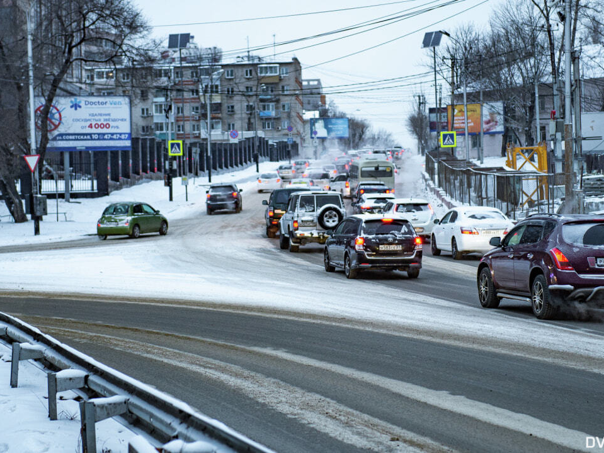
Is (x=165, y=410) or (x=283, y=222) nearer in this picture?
(x=165, y=410)

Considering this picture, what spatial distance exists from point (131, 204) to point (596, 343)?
26.7m

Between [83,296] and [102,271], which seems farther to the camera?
[102,271]

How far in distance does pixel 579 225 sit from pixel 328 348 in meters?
4.78

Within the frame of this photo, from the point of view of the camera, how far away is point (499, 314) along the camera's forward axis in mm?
13269

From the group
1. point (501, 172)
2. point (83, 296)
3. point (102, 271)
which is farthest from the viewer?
point (501, 172)

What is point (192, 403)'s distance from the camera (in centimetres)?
718

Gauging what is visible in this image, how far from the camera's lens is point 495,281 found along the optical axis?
14.0 metres

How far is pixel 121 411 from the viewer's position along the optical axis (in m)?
5.42

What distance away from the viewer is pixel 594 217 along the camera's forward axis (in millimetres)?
12479

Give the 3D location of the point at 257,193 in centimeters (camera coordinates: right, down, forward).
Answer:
(-366, -273, 6697)

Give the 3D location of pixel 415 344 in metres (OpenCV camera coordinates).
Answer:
(1.39, 1.45, 10.17)

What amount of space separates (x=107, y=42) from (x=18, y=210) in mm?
10118

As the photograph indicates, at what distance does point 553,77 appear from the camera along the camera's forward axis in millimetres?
56147

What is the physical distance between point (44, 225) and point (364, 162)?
2506cm

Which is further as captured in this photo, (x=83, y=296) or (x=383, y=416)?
(x=83, y=296)

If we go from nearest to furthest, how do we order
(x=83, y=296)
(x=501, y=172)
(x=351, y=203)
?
(x=83, y=296) < (x=501, y=172) < (x=351, y=203)

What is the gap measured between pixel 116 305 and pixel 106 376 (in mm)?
8674

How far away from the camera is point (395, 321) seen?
12.3 m

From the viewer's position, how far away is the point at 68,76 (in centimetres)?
7667

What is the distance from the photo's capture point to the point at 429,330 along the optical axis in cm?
1130

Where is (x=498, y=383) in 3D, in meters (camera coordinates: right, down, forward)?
(1.86, 1.49, 7.88)

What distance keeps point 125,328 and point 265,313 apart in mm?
2435
